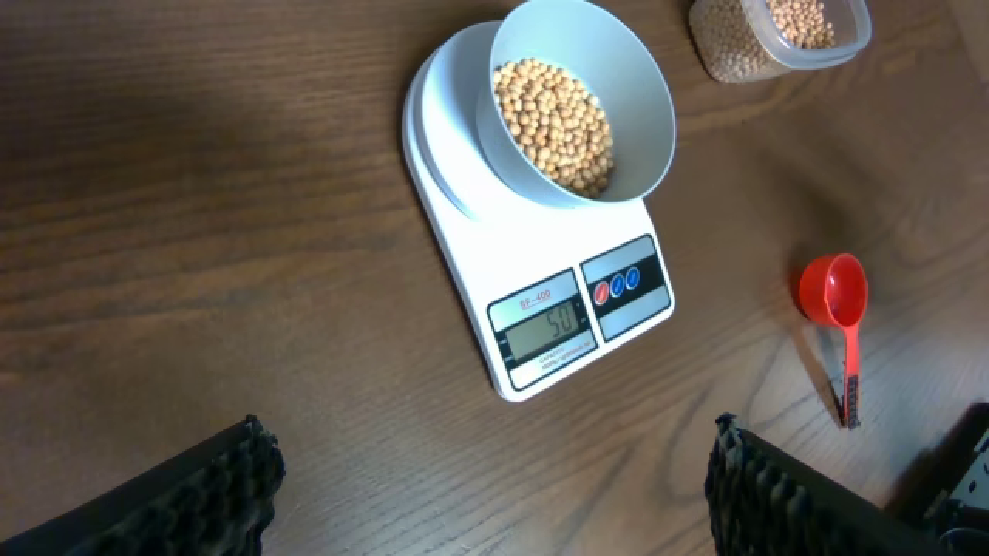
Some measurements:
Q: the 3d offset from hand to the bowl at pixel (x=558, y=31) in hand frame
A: right: 36 millimetres, then up: 73 millimetres, then forward: 259 millimetres
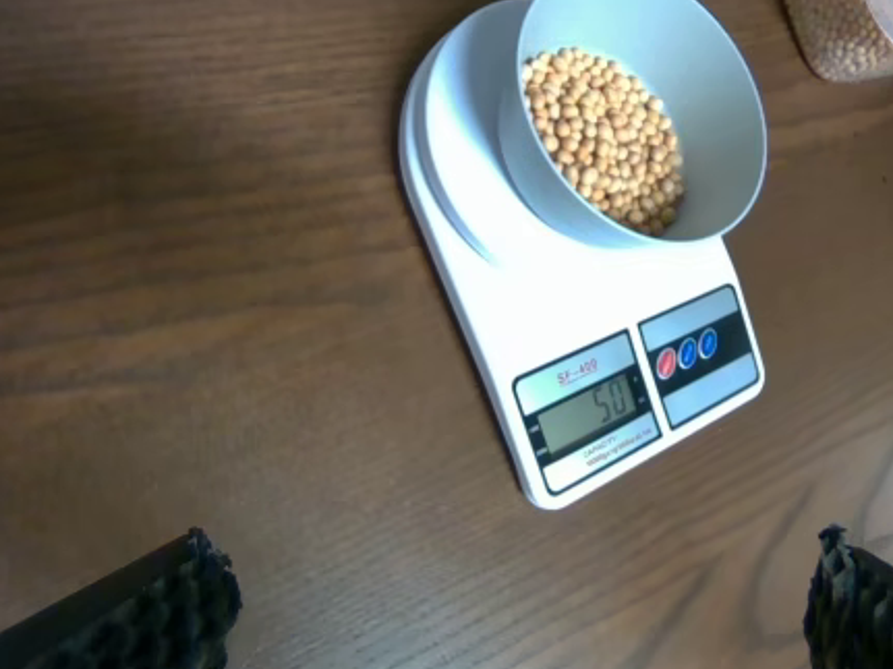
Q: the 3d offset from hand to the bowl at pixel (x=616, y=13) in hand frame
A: right: 39 millimetres, then up: 73 millimetres, then forward: 260 millimetres
